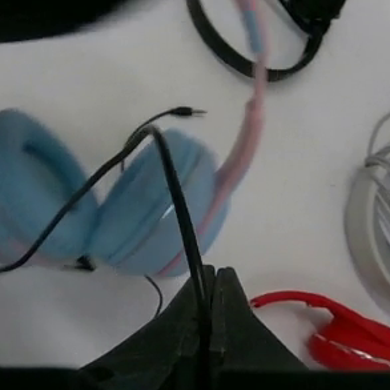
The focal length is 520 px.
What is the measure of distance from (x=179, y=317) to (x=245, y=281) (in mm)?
387

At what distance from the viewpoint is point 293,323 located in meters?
0.490

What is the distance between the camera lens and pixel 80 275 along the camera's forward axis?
42.3 cm

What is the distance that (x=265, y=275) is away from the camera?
49.0 centimetres

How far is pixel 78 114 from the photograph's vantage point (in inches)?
17.57

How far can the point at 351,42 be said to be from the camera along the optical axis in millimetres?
587

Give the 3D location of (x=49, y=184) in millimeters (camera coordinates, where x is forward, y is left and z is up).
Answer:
(285, 77, 5)

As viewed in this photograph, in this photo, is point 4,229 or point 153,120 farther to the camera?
point 153,120

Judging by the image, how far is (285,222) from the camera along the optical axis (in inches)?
20.03

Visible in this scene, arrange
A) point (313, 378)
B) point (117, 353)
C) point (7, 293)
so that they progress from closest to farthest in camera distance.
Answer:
point (313, 378), point (117, 353), point (7, 293)

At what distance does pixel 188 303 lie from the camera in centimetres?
11.1

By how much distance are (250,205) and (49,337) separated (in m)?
0.212

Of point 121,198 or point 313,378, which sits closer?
point 313,378

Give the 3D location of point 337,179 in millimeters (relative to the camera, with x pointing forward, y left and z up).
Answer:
(544, -151, 17)

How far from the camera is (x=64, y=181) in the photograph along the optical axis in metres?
0.304

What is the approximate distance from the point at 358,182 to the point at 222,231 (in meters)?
0.160

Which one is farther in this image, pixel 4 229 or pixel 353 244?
pixel 353 244

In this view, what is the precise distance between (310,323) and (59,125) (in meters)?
0.293

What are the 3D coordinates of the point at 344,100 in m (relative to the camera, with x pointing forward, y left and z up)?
(0.566, -0.164, 0.104)

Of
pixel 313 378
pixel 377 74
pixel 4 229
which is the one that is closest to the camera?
pixel 313 378

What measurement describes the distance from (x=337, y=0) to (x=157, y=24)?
182 millimetres

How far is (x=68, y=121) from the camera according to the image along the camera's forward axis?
442 millimetres
